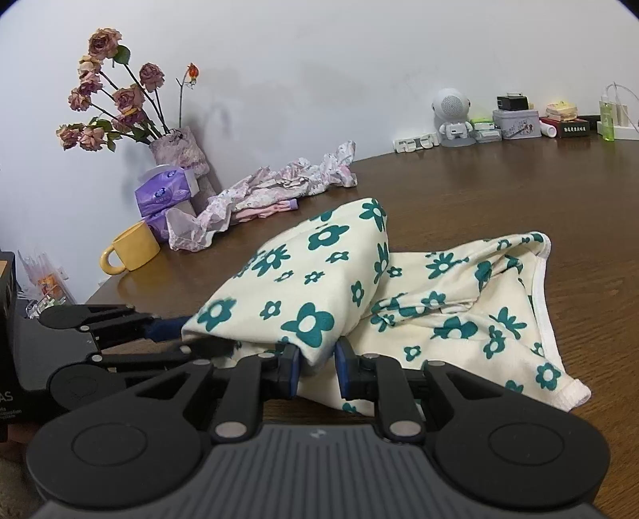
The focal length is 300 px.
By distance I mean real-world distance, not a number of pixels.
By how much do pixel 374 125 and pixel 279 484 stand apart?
2.391 ft

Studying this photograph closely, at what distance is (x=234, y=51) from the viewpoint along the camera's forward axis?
0.583m

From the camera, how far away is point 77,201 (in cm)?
94.8

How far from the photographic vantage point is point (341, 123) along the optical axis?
0.657m

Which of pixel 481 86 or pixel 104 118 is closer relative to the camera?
pixel 481 86

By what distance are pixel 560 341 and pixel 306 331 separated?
159mm

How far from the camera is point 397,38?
510mm

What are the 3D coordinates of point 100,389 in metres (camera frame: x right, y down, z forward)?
(-0.119, 0.064, 0.120)

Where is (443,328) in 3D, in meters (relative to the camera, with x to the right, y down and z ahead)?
(0.079, 0.038, 0.178)

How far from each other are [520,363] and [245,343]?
0.516 feet

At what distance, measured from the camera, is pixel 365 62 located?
56.1 centimetres

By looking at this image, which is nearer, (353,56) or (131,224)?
(353,56)

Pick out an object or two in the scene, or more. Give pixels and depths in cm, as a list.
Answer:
- robot-shaped speaker (453, 116): 53.6 cm
- yellow mug (131, 248): 54.3 cm
- garment (447, 304): 17.8 cm

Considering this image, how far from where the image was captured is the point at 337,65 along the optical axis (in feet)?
1.895

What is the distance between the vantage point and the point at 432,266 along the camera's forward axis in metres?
0.225

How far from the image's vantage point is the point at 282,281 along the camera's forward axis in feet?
0.630

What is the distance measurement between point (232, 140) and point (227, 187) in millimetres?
140

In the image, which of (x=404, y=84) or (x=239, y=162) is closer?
(x=404, y=84)
